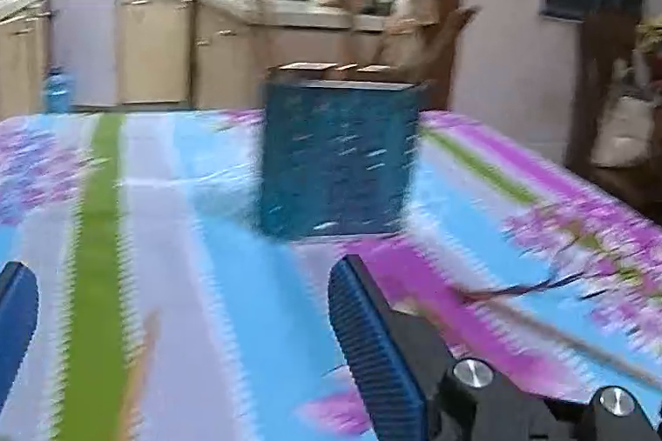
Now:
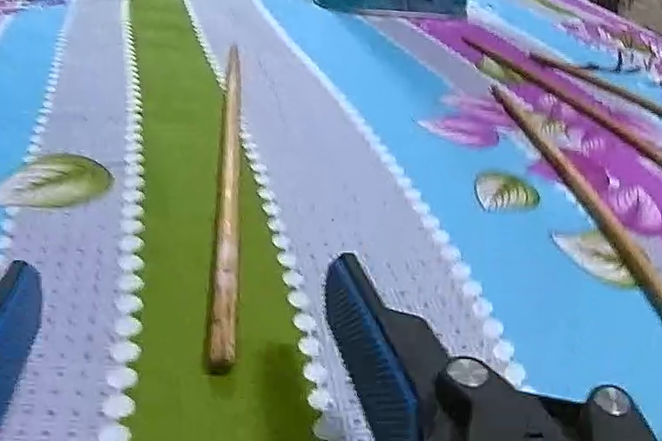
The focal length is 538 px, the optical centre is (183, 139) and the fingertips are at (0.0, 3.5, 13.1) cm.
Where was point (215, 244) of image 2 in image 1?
out of view
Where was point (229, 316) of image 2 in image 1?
out of view
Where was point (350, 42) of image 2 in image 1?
[269, 290]
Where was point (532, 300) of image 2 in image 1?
out of view
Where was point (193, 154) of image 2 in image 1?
out of view
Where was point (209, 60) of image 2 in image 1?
[133, 322]
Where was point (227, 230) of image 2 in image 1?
out of view
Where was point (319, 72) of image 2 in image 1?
[225, 340]
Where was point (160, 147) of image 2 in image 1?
[72, 433]
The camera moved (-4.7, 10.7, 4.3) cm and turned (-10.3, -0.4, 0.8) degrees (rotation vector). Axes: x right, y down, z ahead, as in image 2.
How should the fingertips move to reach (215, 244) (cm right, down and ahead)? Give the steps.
In image 1: out of view, so can't triangulate
Depth by eye ≈ 16.8 cm
Right of the camera = (x - centre x) * depth / focal length = (215 - 183) * 16.8 / 538 = 1.0 cm
Down from the camera = (y - centre y) * depth / focal length = (244 - 139) * 16.8 / 538 = 3.3 cm
Offset = (right, down, depth) - fingertips = (1.0, 3.3, 16.8) - (0.0, 3.5, 13.1) = (1.0, -0.2, 3.7) cm
Between the fingers? no
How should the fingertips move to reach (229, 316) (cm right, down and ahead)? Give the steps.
In image 1: out of view, so can't triangulate
Depth by eye ≈ 13.9 cm
Right of the camera ≈ 1.2 cm
Down from the camera ≈ 4.8 cm
Offset = (right, down, depth) - fingertips = (1.2, 4.8, 13.9) - (0.0, 3.5, 13.1) = (1.2, 1.3, 0.8) cm
Between the fingers? maybe
